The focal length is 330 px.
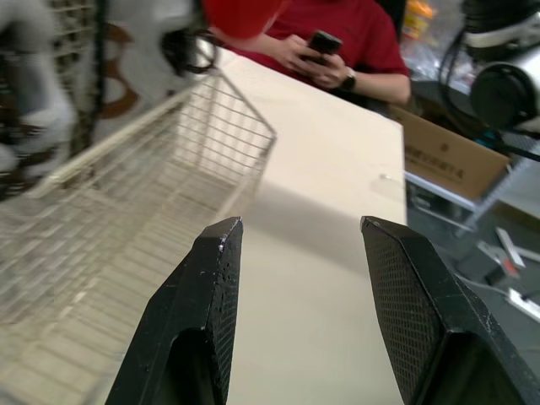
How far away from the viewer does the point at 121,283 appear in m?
0.253

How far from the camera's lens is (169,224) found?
0.308 metres

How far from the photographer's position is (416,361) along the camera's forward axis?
0.211 feet

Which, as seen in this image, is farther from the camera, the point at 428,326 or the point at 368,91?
the point at 368,91

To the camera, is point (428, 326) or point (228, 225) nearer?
point (428, 326)

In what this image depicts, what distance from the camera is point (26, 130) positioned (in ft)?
0.394

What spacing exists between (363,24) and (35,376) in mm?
1148

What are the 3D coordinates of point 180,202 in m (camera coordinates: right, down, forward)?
(-0.093, 0.001, 0.332)

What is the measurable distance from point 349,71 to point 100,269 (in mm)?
910

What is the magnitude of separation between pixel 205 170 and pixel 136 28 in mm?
199

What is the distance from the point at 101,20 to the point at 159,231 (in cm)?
17.1

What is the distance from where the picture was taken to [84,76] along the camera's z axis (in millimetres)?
203

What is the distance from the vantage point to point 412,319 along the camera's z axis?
0.218ft

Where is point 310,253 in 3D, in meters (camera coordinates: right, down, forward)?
(0.038, 0.053, 0.343)

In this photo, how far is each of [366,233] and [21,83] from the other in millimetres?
130

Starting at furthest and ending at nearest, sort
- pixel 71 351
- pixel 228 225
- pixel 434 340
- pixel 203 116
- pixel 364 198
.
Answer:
pixel 364 198 > pixel 203 116 > pixel 71 351 > pixel 228 225 > pixel 434 340

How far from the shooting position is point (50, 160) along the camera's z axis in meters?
0.132

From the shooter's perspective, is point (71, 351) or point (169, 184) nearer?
point (71, 351)

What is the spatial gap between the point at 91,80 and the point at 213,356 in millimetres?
206

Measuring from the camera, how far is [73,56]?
0.196m

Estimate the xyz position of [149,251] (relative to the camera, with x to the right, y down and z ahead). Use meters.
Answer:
(-0.105, 0.042, 0.282)

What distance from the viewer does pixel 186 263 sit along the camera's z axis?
7.1 cm

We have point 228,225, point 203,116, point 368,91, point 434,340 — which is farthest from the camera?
point 368,91
